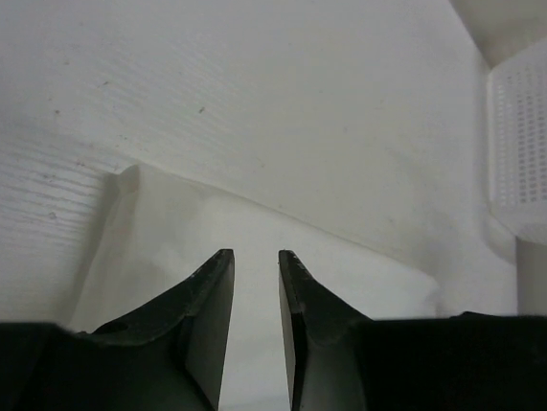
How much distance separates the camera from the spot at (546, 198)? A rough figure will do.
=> It's roughly 534 millimeters from the lens.
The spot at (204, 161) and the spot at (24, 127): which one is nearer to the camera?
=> The nearer one is the spot at (24, 127).
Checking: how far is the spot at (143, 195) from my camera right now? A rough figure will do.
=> I'd estimate 187 millimeters.
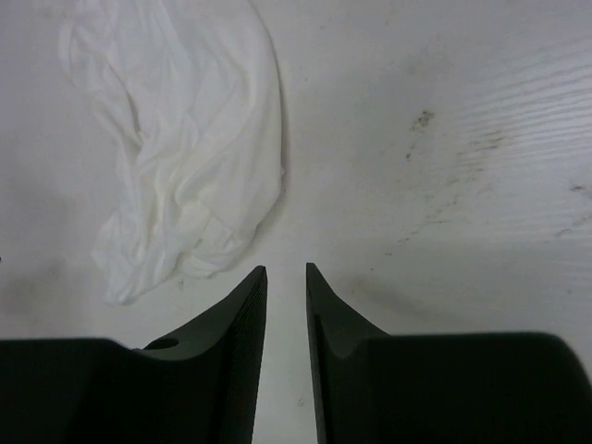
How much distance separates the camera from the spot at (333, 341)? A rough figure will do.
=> It's roughly 74 millimeters from the lens.
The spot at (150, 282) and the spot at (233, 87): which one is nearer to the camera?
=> The nearer one is the spot at (233, 87).
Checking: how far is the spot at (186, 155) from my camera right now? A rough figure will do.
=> I'd estimate 258 millimeters.
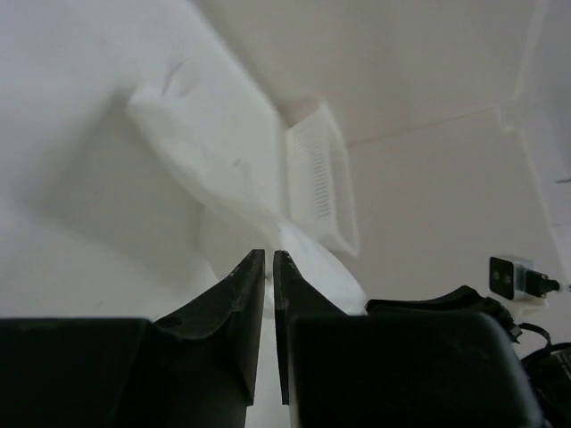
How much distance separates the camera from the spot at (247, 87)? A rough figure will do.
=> It's roughly 698 millimeters from the lens.
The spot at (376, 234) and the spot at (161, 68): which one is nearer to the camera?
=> The nearer one is the spot at (161, 68).
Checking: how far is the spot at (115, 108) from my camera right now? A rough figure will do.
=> I'd estimate 366 millimeters.
